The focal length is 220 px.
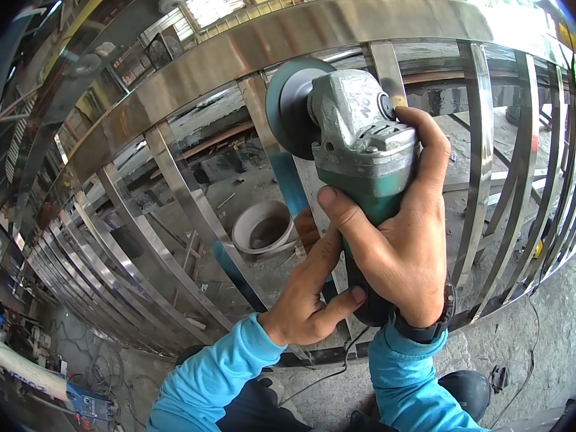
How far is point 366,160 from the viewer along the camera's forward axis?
12.1 cm

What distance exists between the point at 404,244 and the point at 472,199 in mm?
211

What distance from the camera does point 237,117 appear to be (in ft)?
0.777

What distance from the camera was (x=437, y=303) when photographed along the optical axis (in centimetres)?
13.1

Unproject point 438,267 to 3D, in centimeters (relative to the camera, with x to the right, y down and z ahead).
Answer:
(10.6, 3.6, 12.7)

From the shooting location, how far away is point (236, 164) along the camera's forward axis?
27.0 centimetres

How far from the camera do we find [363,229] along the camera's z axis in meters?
0.144

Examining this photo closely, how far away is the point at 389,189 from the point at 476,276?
2.900 feet

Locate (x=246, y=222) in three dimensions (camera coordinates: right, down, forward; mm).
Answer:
(-223, 33, 1194)

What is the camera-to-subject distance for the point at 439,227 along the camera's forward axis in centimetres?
12.7

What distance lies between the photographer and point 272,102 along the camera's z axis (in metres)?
0.160

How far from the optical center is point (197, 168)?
268 millimetres

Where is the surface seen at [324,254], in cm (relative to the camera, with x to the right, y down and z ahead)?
(3.5, 3.6, 20.9)

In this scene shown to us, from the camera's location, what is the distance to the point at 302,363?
532 millimetres

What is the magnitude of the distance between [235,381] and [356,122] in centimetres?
31.9

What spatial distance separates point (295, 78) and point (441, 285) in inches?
7.93
